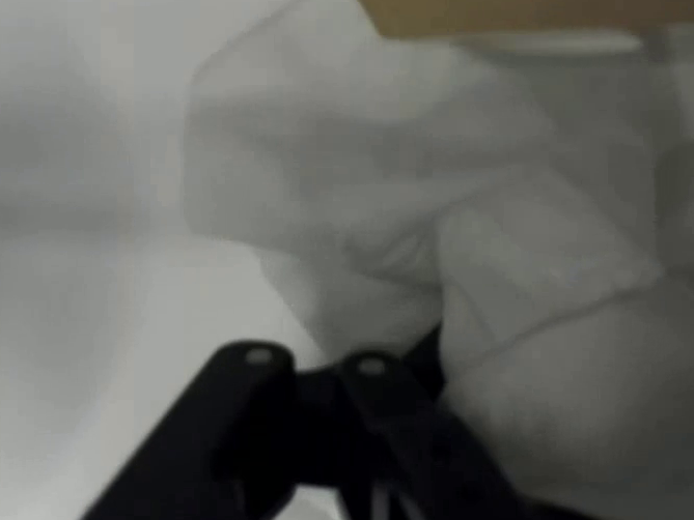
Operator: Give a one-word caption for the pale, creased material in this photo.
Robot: Wrinkled
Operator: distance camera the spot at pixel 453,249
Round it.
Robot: 14 cm.
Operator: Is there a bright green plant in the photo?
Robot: No, there is no green plant in view.
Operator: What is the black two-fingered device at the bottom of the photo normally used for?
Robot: It is used to grip and pick up objects.
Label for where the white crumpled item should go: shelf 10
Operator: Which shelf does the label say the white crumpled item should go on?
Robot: Shelf 10
